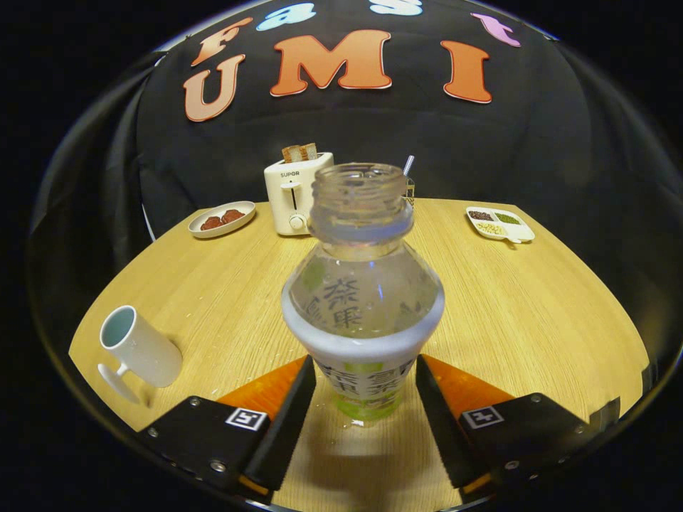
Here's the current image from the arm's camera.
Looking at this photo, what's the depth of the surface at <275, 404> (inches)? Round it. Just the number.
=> 3
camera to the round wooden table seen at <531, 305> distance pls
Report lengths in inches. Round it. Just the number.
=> 10
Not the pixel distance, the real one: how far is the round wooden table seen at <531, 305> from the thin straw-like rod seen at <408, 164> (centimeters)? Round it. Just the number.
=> 43
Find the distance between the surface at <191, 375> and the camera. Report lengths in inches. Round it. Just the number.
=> 8
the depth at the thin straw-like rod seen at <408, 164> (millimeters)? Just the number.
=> 493
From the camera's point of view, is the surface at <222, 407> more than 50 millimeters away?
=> Yes
